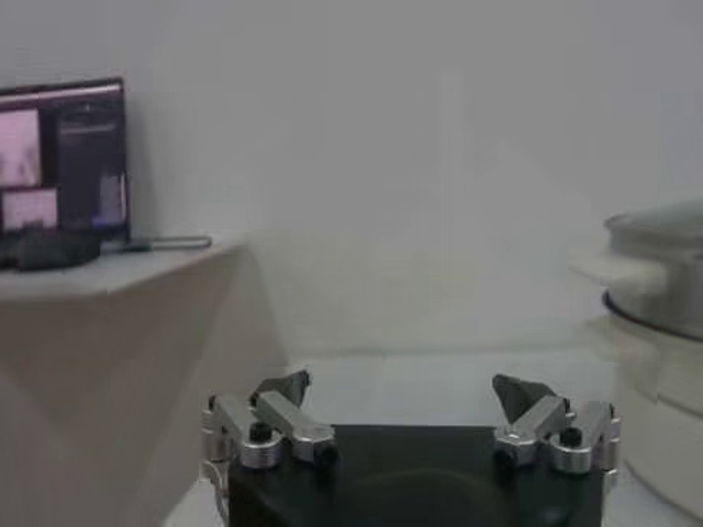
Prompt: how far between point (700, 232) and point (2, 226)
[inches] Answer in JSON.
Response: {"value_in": 37.1}

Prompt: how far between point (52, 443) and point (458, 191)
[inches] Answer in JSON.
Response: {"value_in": 34.3}

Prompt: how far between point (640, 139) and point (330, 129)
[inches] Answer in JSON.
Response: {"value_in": 18.2}

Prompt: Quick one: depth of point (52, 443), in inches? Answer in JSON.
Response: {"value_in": 35.9}

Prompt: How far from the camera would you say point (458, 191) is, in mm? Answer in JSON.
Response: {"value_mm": 711}

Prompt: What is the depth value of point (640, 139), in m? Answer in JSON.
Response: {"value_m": 0.656}

